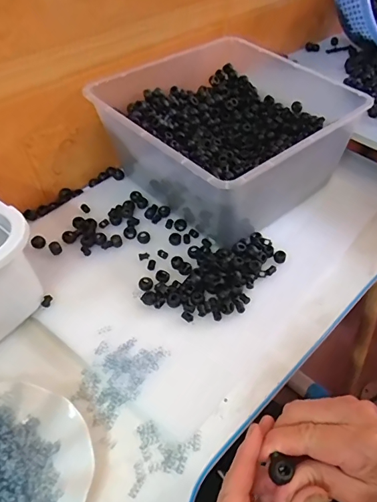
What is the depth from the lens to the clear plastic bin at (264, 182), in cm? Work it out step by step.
Edges: (88, 84), (301, 202)
Real size across the view ≈ 37.4 cm
Size in pixels = √((301 - 88)² + (202 - 84)²) = 244 px
Focal length ≈ 400 px
Distance from the camera = focal length × real size / size in pixels = 400 × 37.4 / 244 = 61.3 cm
